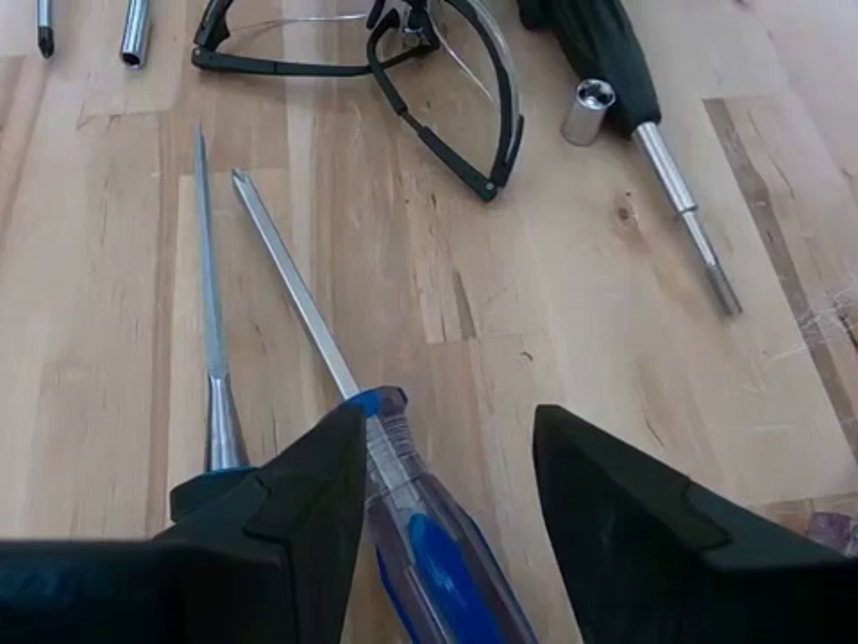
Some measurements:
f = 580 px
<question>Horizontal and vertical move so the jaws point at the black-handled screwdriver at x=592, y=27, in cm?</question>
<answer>Needs 7 centimeters right and 9 centimeters up to point at the black-handled screwdriver at x=592, y=27.</answer>
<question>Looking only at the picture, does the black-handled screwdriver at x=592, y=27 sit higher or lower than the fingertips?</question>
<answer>In the picture, the black-handled screwdriver at x=592, y=27 appears higher than the fingertips.</answer>
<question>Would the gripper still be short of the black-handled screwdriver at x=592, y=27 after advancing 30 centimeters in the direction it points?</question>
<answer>no</answer>
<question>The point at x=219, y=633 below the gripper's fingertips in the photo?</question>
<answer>Yes.</answer>
